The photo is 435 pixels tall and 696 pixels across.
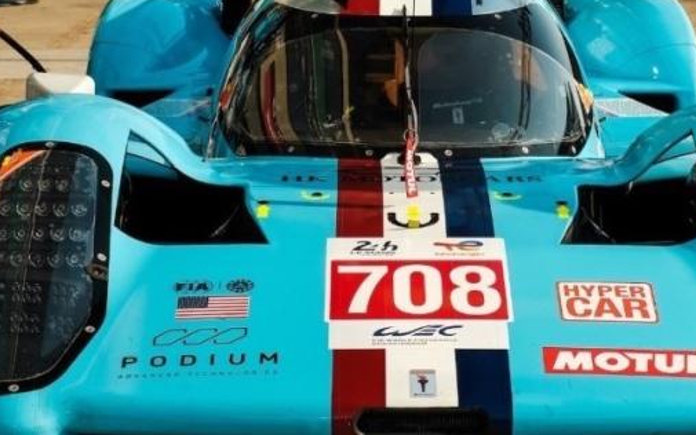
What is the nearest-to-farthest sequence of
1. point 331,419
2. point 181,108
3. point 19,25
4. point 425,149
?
point 331,419, point 425,149, point 181,108, point 19,25

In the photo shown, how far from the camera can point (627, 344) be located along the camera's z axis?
4209 mm

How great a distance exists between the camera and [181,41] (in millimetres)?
7718

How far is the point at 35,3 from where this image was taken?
50.6 ft

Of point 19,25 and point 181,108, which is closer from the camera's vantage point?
point 181,108

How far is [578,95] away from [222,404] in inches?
91.3

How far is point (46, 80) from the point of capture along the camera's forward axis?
5961 millimetres

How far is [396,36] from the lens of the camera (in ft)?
19.2

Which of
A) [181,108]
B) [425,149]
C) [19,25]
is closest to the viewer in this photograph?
[425,149]

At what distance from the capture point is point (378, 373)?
162 inches

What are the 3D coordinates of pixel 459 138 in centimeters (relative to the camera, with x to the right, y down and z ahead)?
(35, -25, 555)

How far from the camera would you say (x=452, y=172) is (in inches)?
205

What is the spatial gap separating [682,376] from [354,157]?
1.69m

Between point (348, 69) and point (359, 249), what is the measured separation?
1.31 m

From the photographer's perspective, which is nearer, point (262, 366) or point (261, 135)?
point (262, 366)

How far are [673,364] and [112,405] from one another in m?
1.32

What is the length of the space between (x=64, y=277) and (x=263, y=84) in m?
1.68

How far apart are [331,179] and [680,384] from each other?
4.76 ft

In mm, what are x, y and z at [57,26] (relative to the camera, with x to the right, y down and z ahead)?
(-2316, -1521, 14047)

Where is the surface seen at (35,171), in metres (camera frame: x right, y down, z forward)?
(-0.81, -0.12, 4.59)

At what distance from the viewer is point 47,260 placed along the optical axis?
4370 millimetres

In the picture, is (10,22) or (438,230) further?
(10,22)

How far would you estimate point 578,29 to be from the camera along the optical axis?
25.8 feet
